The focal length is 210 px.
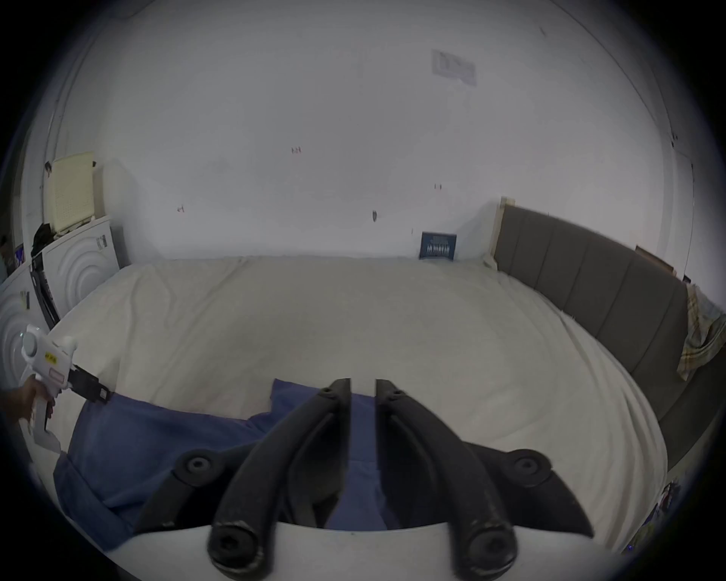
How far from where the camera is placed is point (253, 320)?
45.9 cm

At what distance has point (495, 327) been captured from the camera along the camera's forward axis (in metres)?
0.46

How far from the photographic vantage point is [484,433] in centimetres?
23.8

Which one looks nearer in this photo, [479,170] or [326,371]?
[326,371]

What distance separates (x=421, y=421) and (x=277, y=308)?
50.4 cm

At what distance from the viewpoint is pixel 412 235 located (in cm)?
93.9

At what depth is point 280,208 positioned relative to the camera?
843 mm

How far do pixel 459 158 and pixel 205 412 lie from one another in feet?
3.83

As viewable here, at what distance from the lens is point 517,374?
0.33 metres

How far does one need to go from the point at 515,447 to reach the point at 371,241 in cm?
87.9

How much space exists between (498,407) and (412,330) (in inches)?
9.55

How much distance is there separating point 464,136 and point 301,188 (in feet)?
2.51

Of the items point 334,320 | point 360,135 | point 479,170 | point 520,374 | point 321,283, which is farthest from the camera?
point 479,170

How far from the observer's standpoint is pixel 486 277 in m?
0.74

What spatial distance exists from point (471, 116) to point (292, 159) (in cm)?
83.1

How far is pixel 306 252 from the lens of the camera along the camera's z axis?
940mm

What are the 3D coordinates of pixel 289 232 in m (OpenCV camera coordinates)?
(-0.326, -0.258, 0.892)

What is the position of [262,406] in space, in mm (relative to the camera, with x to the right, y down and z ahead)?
(-154, 177, 277)

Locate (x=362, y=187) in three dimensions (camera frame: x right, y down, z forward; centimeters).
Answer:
(-0.4, -43.2, 83.2)

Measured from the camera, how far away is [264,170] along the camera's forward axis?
2.503 ft

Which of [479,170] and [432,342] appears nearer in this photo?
[432,342]

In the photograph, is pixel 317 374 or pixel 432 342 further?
pixel 432 342

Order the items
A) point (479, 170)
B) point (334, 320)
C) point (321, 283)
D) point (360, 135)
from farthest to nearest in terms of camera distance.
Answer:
point (479, 170)
point (360, 135)
point (321, 283)
point (334, 320)
